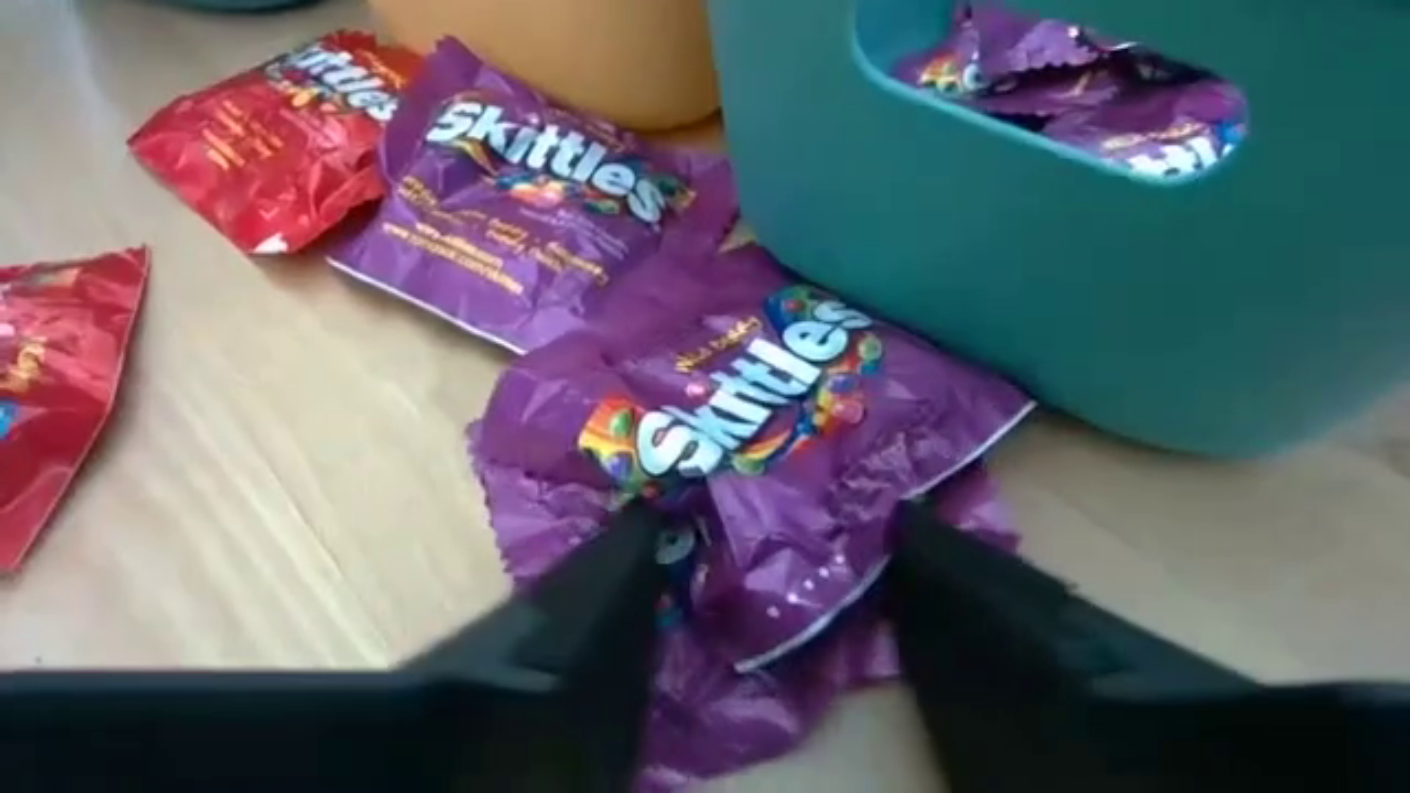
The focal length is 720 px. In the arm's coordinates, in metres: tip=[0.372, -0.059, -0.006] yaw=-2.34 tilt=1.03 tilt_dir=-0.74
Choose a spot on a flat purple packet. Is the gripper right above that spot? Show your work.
Flat purple packet: at (750, 419)
Going straight down, the gripper lands at: (779, 523)
Gap right in the image ~ -0.004 m
Gap up in the image ~ 0.014 m
Image right, in the arm's axes = (cos(yaw), sin(yaw)) = (cos(-2.34), sin(-2.34)) = (-0.696, -0.718)
Image up, in the arm's axes = (-sin(yaw), cos(yaw)) = (0.718, -0.696)
Move = gap right * image right + gap up * image up = -0.004 * (-0.696, -0.718) + 0.014 * (0.718, -0.696) = (0.013, -0.007) m
Target = tip + move = (0.372, -0.059) + (0.013, -0.007) = (0.385, -0.066) m
Distance to move = sqrt(0.013**2 + (-0.007)**2) = 0.015 m
Lined up (within 0.02 m)? 0.015 < 0.02, so yes
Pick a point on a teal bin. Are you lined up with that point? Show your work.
Teal bin: at (1058, 287)
Going straight down, the gripper lands at: (779, 523)
Gap right in the image ~ 0.043 m
Gap up in the image ~ 0.028 m
Image right, in the arm's axes = (cos(yaw), sin(yaw)) = (cos(-2.34), sin(-2.34)) = (-0.696, -0.718)
Image up, in the arm's axes = (-sin(yaw), cos(yaw)) = (0.718, -0.696)
Move = gap right * image right + gap up * image up = 0.043 * (-0.696, -0.718) + 0.028 * (0.718, -0.696) = (-0.010, -0.050) m
Target = tip + move = (0.372, -0.059) + (-0.010, -0.050) = (0.362, -0.109) m
Distance to move = sqrt((-0.010)**2 + (-0.050)**2) = 0.051 m
Lined up (within 0.02 m)? 0.051 >= 0.02, so no
